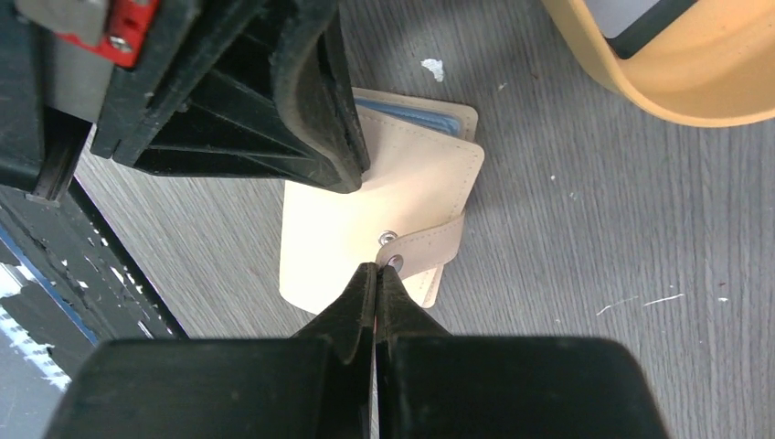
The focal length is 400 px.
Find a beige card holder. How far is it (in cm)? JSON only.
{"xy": [408, 203], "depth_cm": 16.8}
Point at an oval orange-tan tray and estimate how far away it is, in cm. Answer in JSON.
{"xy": [698, 78], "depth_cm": 13.5}
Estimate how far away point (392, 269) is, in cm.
13.4
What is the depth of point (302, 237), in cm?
18.4
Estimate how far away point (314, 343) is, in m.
0.037
